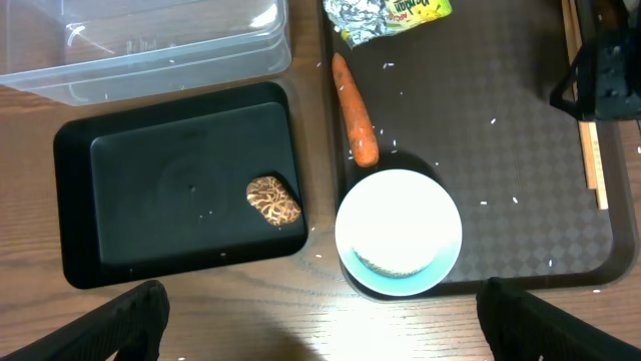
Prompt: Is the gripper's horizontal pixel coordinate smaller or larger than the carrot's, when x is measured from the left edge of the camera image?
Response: smaller

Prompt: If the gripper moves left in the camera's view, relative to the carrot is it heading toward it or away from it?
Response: away from it

